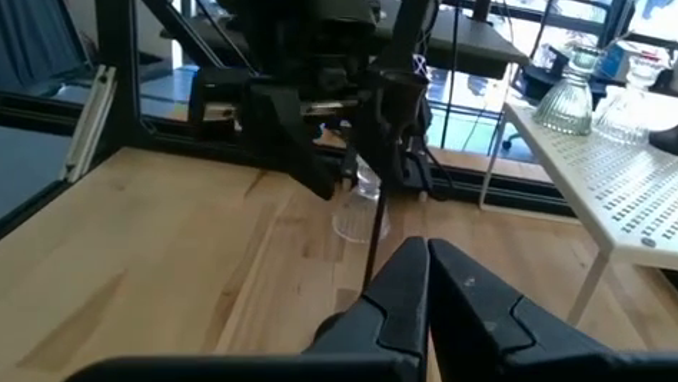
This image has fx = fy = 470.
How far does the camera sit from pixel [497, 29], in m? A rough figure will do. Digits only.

1.23

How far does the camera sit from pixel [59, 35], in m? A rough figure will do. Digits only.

2.99

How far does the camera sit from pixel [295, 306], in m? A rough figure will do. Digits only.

0.43

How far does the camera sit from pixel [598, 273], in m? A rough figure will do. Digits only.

0.31

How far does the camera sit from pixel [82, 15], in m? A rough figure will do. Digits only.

3.18

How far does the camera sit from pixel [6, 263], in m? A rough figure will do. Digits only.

0.43

